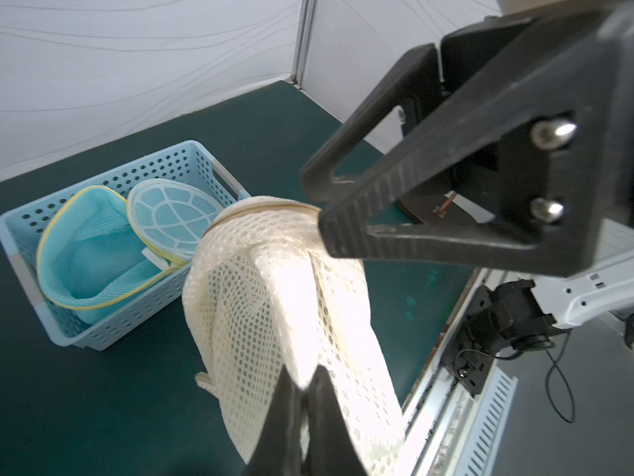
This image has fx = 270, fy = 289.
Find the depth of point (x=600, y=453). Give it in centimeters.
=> It's 45 centimeters away.
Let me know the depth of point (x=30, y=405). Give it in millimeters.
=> Roughly 310 millimeters from the viewpoint.
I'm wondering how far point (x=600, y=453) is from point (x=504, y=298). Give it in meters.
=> Straight line: 0.29 meters.
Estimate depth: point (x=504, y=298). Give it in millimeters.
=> 420 millimeters.
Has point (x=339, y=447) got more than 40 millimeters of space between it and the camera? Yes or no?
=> Yes.
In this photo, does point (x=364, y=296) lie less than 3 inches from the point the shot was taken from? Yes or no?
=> No.
